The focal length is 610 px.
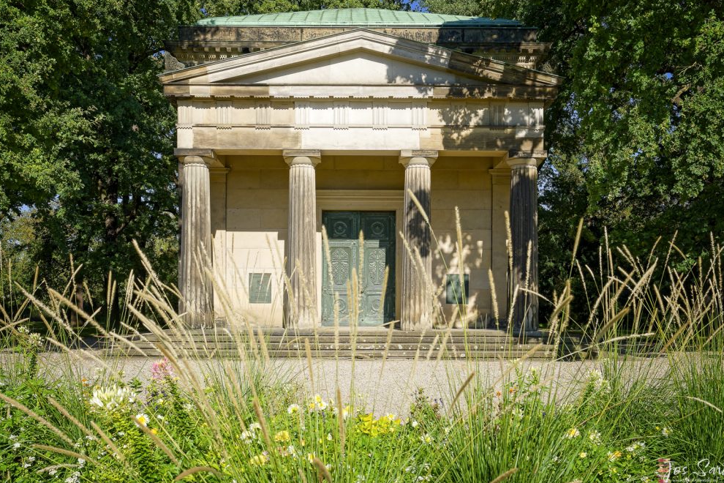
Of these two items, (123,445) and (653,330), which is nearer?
(123,445)

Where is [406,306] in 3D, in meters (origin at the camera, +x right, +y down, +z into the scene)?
(1.05, 1.55, 14.42)

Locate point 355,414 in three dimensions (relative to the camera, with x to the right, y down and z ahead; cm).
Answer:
(-4, 107, 374)

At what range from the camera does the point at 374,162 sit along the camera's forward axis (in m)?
17.4

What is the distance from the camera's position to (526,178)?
1461 cm

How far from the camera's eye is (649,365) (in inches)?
169

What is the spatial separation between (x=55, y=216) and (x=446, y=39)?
14.0 meters

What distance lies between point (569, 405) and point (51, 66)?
13.4m

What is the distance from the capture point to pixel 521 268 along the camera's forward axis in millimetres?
14473

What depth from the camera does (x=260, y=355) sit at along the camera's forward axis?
17.2 ft

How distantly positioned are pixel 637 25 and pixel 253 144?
8.72 m

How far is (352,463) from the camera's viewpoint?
9.24 ft

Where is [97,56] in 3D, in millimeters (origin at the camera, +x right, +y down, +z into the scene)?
(-9484, -6625, 21872)

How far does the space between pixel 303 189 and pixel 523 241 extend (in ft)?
17.8

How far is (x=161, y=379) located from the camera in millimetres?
4891

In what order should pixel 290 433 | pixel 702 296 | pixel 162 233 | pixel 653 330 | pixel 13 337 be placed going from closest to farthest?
pixel 290 433, pixel 702 296, pixel 13 337, pixel 653 330, pixel 162 233

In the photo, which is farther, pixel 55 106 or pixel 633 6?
pixel 55 106

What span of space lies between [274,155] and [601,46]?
340 inches

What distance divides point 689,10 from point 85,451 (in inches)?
496

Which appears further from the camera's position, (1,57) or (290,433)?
(1,57)

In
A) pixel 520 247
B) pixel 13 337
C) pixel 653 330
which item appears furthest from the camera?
pixel 520 247

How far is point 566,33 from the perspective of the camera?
22.0 m

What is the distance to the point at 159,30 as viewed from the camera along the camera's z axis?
22824 millimetres
